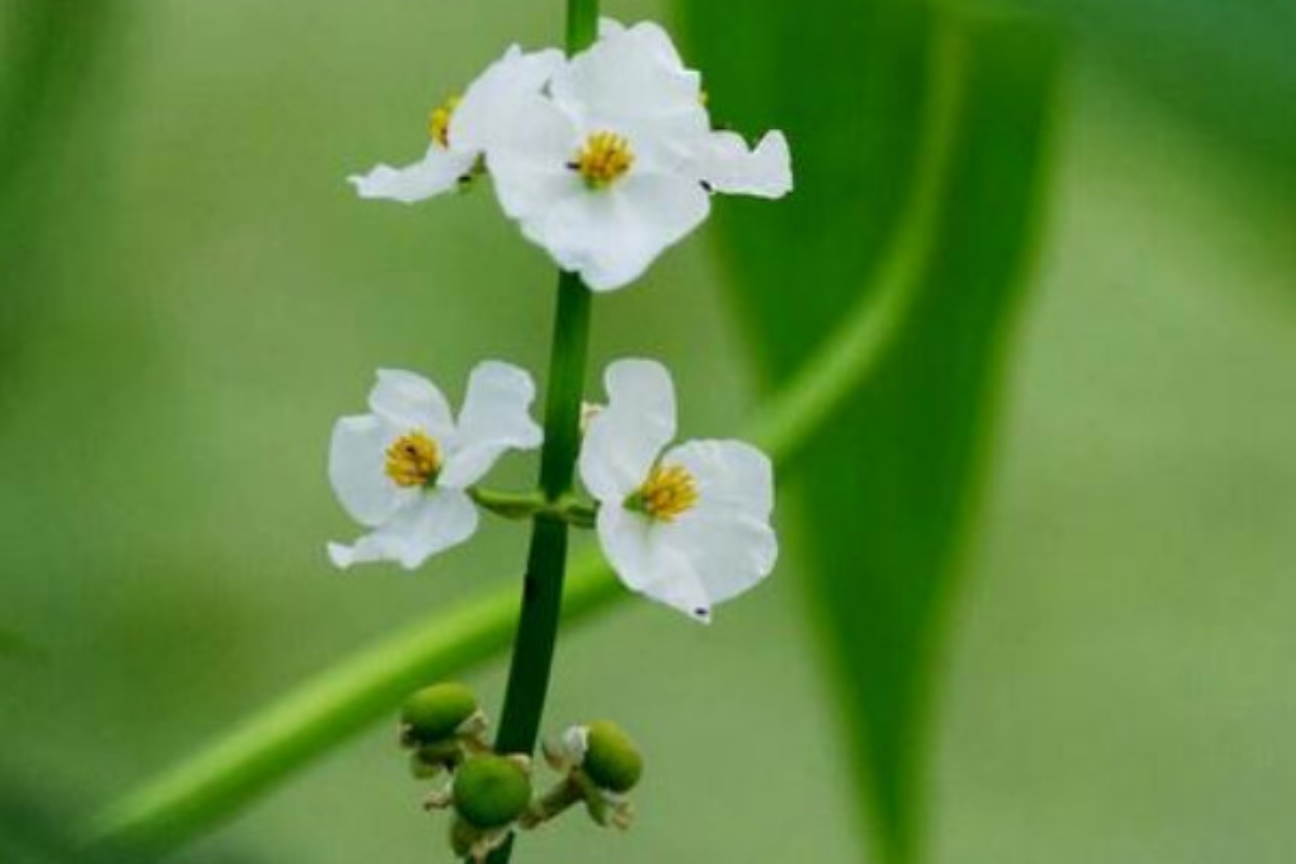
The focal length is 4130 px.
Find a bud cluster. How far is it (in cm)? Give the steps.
Pixel: (508, 776)
Endpoints: (402, 746), (629, 791)
Apparent span = √((629 − 402)² + (791 − 746)²) = 231 px
True span ≈ 3.2 cm
Depth = focal length × true span ÷ apparent span = 4130 × 3.2 ÷ 231 = 57.2 cm
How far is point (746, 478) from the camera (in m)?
0.572
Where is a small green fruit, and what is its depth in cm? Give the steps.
Pixel: (491, 791)
Endpoints: (454, 798), (530, 783)
Apparent span = √((530 − 454)² + (798 − 783)²) = 77 px
True span ≈ 1.0 cm
Depth = focal length × true span ÷ apparent span = 4130 × 1.0 ÷ 77 = 53.6 cm
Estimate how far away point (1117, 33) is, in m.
0.463
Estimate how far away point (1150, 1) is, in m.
0.468
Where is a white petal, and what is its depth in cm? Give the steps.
Pixel: (621, 225)
Endpoints: (547, 249), (709, 197)
Apparent span = √((709 − 547)² + (249 − 197)²) = 170 px
True span ≈ 2.2 cm
Depth = focal length × true span ÷ apparent span = 4130 × 2.2 ÷ 170 = 53.4 cm
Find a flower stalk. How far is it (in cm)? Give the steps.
Pixel: (549, 487)
Endpoints: (504, 862), (595, 1)
Apparent span = √((595 − 504)² + (862 − 1)²) = 866 px
True span ≈ 11.5 cm
Depth = focal length × true span ÷ apparent span = 4130 × 11.5 ÷ 866 = 54.8 cm
